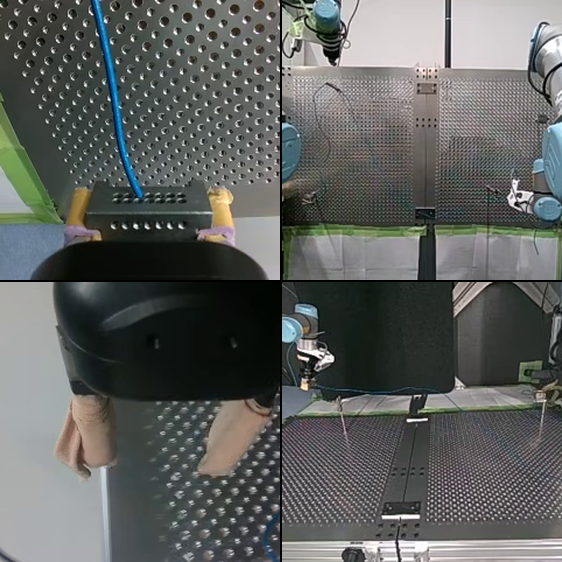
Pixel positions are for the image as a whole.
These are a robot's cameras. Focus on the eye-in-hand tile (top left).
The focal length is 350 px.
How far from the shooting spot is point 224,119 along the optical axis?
14.63 inches

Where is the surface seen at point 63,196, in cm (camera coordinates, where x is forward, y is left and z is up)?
(48.2, 10.5, -7.8)

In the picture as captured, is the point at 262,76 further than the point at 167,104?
No

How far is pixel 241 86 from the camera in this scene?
34.5 cm

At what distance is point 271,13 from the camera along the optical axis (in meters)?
0.299

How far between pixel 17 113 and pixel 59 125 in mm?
47

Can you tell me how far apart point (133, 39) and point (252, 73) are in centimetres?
11.7

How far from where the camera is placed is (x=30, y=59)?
35.3 centimetres

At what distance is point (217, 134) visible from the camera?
0.385 metres

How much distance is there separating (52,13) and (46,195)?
25.7 cm

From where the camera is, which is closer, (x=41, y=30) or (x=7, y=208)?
(x=41, y=30)

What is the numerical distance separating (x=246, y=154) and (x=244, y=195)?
69mm

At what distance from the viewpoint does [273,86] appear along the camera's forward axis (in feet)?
1.119

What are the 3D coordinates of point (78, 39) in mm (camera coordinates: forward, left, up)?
(333, 57, 94)

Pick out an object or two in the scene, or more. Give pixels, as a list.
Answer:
- black perforated connector (148, 212)
- blue cable (113, 99)

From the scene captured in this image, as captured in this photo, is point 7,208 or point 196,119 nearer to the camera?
point 196,119

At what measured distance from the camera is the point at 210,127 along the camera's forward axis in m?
0.380

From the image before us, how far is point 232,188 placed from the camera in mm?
435
